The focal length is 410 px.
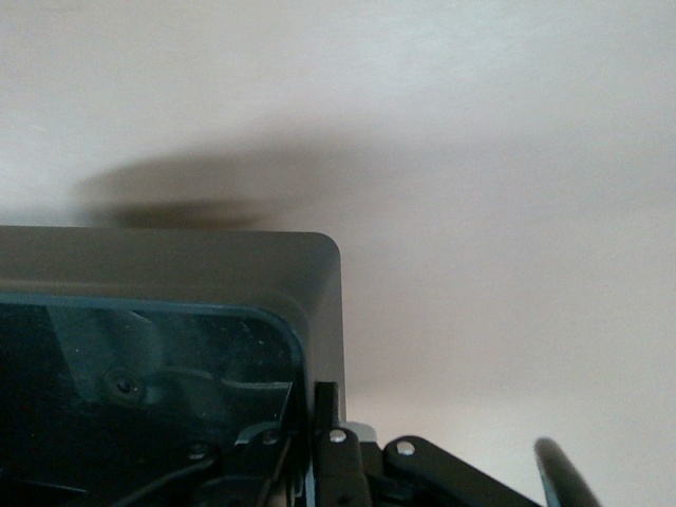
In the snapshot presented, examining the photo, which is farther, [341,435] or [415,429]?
[415,429]

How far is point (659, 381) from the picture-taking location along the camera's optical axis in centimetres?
39.9

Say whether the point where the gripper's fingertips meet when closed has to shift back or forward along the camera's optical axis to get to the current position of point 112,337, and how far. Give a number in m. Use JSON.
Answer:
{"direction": "forward", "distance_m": 0.084}

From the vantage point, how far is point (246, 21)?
0.997 feet

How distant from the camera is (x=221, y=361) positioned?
0.24 meters

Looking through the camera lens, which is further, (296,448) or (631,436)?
(631,436)

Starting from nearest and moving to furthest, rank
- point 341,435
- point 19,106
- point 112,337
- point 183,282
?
point 341,435
point 183,282
point 112,337
point 19,106

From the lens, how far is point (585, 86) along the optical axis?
1.016 ft

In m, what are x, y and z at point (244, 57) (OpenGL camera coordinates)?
(-0.074, 0.152, -0.313)

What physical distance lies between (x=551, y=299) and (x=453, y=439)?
184 mm

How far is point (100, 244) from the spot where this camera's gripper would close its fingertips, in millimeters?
117

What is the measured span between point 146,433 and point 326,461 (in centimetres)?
21.3

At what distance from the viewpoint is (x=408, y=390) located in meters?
0.41

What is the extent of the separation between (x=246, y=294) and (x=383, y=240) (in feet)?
0.78

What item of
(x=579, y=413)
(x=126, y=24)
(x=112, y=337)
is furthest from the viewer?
(x=579, y=413)

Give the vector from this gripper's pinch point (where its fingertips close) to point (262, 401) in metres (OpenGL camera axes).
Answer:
(-0.036, -0.027, -0.078)

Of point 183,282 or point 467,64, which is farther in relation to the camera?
point 467,64

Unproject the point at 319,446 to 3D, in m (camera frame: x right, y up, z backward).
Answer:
(-0.006, -0.053, -0.114)

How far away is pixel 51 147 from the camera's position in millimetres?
343

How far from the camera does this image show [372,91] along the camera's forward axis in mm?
318

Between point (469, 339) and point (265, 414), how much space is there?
22.4cm

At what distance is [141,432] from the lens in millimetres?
266

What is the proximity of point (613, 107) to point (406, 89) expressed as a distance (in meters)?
0.16

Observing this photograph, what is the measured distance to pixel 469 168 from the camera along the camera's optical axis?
0.34m

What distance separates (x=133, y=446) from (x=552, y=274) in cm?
35.9

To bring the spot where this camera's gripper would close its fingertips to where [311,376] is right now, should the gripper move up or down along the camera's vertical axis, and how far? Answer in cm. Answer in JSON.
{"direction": "up", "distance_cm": 1.9}

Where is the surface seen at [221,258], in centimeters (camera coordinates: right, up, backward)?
(-4.8, -0.1, -16.5)
